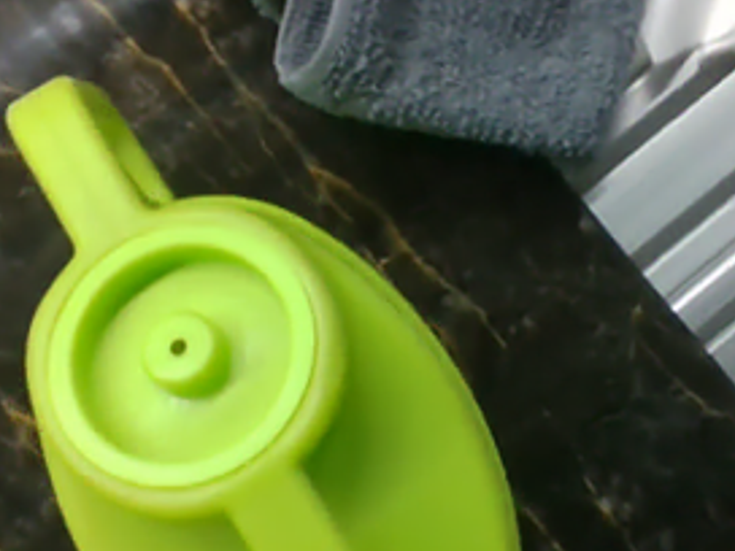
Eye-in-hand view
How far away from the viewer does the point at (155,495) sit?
approximately 11.8 in
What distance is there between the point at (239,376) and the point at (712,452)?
approximately 9.4 in
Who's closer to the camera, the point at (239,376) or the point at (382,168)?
the point at (239,376)
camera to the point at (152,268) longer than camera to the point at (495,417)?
no
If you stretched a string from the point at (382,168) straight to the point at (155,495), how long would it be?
approximately 8.2 in
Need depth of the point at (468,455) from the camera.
approximately 13.3 in
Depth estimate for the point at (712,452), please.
approximately 18.7 in
